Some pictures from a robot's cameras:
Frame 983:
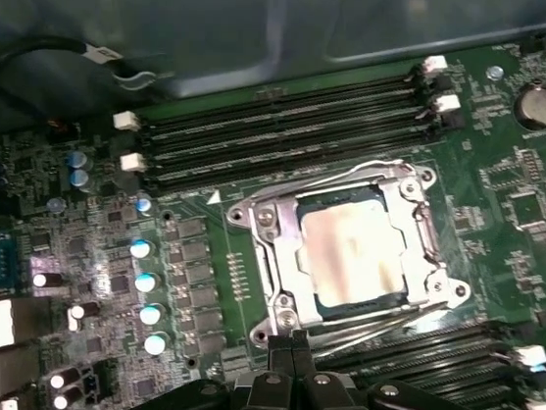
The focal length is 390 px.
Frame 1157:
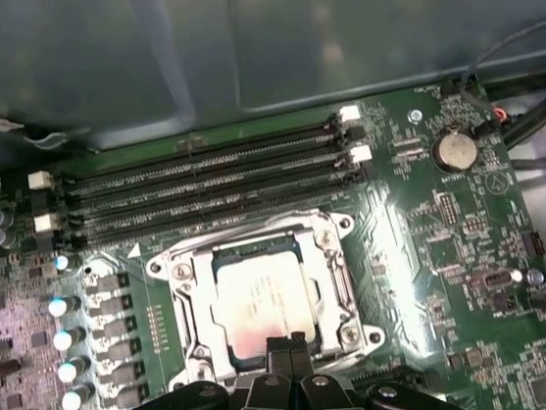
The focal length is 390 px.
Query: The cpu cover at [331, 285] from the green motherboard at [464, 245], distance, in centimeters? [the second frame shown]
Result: I get 7.2 cm.
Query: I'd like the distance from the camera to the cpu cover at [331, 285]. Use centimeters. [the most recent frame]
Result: Its depth is about 18.3 cm.
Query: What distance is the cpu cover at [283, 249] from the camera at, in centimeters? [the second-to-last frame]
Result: Around 17.6 cm.
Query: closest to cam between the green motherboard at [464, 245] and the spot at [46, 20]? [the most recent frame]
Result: Looks like the spot at [46, 20].
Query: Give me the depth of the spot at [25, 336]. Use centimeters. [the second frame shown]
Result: 17.6 cm from the camera.
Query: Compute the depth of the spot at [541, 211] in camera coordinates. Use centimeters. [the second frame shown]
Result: About 21.9 cm from the camera.
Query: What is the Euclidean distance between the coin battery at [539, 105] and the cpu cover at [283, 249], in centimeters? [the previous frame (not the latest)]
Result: Looks like 14.8 cm.
